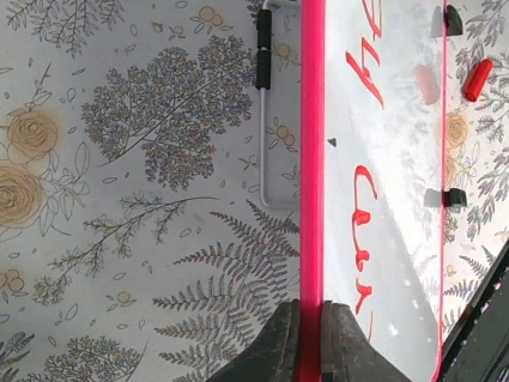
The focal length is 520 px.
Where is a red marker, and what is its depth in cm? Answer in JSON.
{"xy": [479, 77], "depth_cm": 46.3}
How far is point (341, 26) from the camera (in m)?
0.164
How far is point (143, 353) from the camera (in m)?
0.344
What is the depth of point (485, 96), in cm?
47.6
